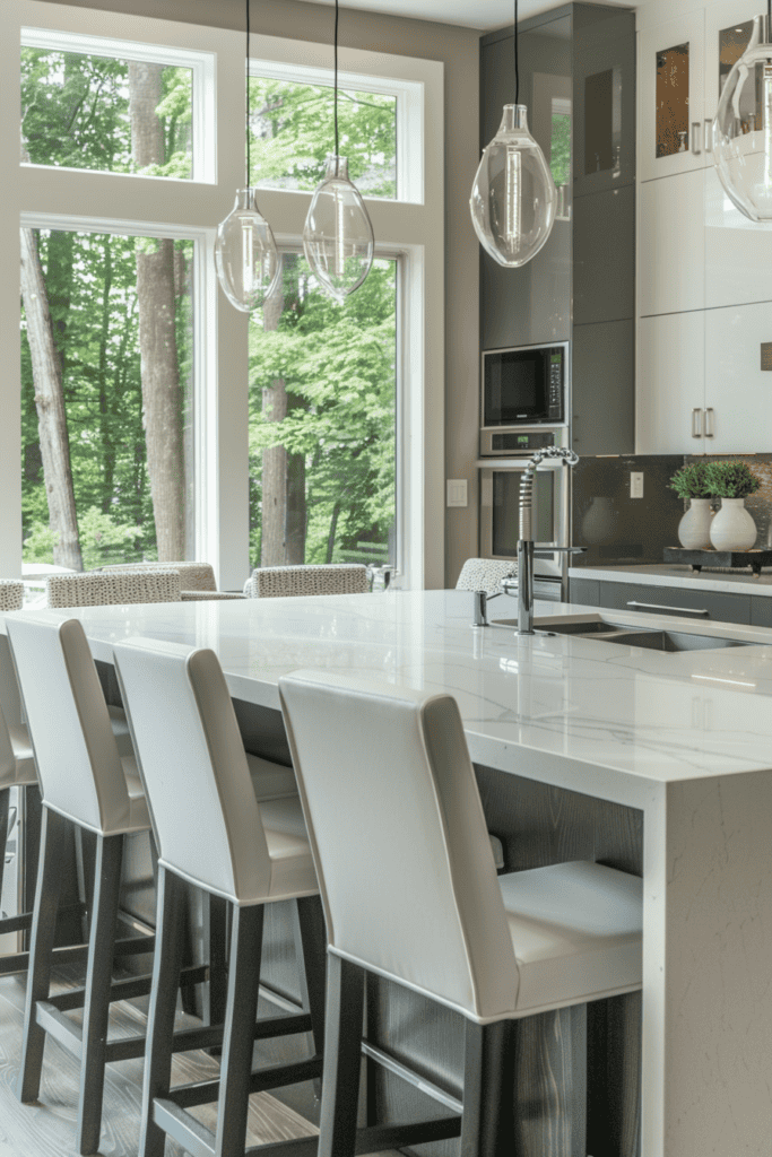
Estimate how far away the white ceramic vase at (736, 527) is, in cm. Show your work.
Opposite edges: (733, 498), (733, 551)
Physical size ≈ 20.5 cm
Size in pixels = 551 - 498 = 53 px
Focal length ≈ 1300 px
Depth = focal length * physical size / size in pixels = 1300 * 20.5 / 53 = 502.8 cm
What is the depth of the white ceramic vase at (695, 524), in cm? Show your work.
Opposite edges: (698, 498), (692, 549)
Physical size ≈ 21.0 cm
Size in pixels = sqrt((698 - 692)^2 + (549 - 498)^2) = 51 px
Depth = focal length * physical size / size in pixels = 1300 * 21.0 / 51 = 535.3 cm
